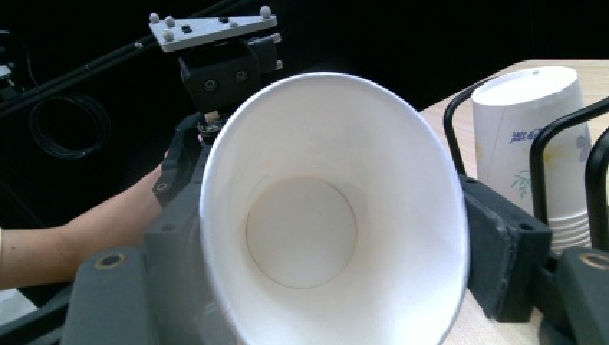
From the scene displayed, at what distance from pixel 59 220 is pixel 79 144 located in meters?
0.29

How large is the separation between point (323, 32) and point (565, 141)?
911 millimetres

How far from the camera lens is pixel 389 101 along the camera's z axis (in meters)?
0.09

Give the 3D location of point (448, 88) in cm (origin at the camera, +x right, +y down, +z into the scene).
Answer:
(50.4, -29.3, 107.4)

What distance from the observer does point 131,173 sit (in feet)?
3.45

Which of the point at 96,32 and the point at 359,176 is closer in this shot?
the point at 359,176

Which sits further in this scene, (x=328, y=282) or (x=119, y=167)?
(x=119, y=167)

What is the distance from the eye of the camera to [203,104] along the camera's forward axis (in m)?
0.19

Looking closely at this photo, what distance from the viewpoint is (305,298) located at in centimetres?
11.4

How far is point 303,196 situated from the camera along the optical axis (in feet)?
0.43

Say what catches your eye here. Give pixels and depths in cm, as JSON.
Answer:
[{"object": "open cup", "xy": [302, 230], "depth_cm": 13.3}]

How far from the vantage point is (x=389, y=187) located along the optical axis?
104 mm

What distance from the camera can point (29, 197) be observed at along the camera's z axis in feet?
3.29

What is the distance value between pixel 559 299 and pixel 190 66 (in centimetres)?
18.1

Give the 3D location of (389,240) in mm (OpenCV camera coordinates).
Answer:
(30, 23, 107)

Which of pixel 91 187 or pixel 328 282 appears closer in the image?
pixel 328 282

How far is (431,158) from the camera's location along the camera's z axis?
86 mm

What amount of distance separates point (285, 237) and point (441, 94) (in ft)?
3.64
